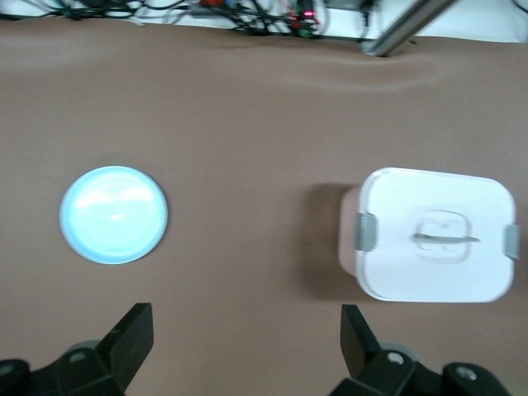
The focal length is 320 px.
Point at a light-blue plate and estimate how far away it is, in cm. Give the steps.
Position in the image: (114, 214)
Endpoints: (61, 228), (166, 202)
Size in pixels = √((166 − 61)² + (228 − 202)²) = 108 px
Actual size ≈ 19.4 cm
Depth = focal length × actual size / size in pixels = 320 × 19.4 / 108 = 57.5 cm
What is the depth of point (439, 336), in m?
0.749
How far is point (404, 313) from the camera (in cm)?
73.3
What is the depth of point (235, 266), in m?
0.661
